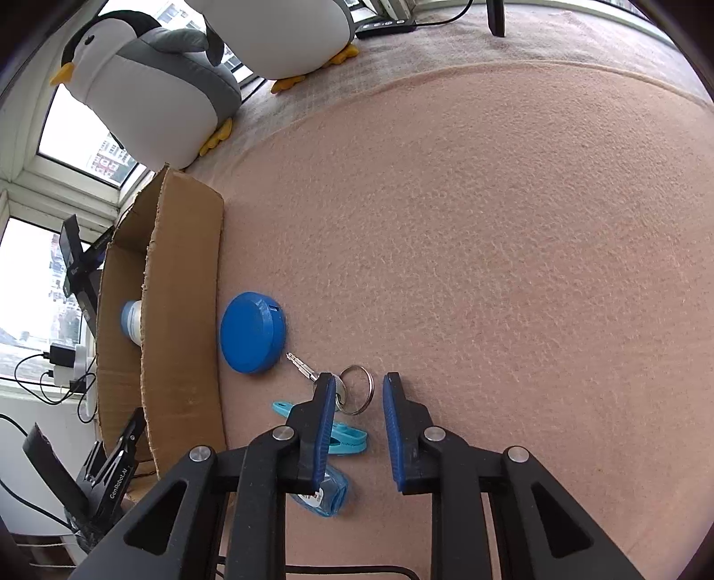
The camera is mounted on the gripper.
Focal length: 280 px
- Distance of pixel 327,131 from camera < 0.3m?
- Yes
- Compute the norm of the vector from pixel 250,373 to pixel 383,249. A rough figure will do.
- ~0.10m
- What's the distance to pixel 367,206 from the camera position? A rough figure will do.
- ~0.15m
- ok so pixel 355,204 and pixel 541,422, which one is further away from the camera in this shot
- Pixel 355,204
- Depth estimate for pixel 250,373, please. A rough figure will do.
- ~0.15m
